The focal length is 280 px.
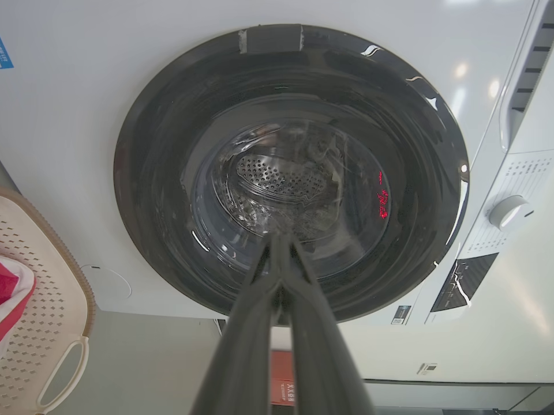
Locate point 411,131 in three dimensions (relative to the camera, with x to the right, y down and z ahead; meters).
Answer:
(0.161, -0.092, 0.336)

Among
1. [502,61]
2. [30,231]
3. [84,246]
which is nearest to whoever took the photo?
[502,61]

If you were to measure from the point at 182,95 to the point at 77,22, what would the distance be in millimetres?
138

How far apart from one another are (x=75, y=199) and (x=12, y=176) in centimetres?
9.9

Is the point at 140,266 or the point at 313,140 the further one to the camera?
the point at 140,266

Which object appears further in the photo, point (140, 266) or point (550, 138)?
point (140, 266)

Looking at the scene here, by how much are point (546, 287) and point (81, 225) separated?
0.89 m

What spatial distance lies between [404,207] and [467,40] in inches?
8.59

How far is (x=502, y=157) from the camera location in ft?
1.22

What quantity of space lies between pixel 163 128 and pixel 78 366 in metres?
0.39

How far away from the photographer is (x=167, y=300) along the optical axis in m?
0.60

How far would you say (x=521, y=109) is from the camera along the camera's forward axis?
33.0 cm

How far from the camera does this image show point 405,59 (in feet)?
0.99

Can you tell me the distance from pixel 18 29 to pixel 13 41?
0.02 metres

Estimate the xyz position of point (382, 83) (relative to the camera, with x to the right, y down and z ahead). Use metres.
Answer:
(0.116, -0.138, 0.308)

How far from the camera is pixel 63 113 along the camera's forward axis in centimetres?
36.8

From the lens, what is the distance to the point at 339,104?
0.33 metres

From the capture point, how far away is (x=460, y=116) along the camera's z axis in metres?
0.34

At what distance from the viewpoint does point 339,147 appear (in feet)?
1.30

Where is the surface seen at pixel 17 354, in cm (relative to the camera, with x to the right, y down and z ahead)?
(-39.6, 22.4, 42.3)

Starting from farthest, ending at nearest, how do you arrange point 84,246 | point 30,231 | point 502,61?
point 84,246
point 30,231
point 502,61

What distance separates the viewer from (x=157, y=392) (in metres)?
0.90

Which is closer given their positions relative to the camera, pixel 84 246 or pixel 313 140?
pixel 313 140
